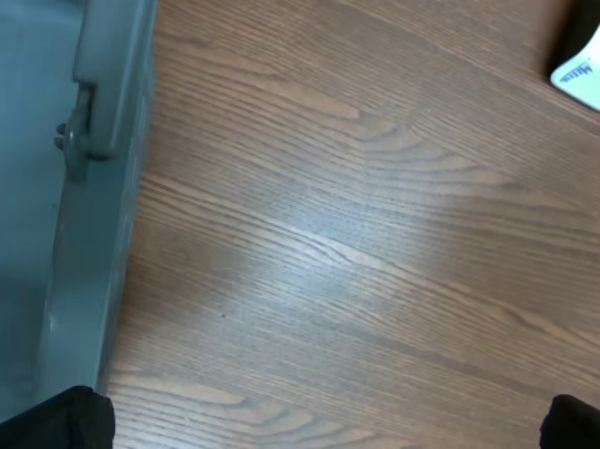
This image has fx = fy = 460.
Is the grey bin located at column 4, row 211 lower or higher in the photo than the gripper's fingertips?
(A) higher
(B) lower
A
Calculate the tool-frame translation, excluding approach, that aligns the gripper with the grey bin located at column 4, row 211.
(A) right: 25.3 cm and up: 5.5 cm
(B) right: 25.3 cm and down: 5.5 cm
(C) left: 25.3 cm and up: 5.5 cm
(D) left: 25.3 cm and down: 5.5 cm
D
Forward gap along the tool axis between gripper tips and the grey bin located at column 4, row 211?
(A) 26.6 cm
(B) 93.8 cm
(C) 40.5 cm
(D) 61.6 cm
A
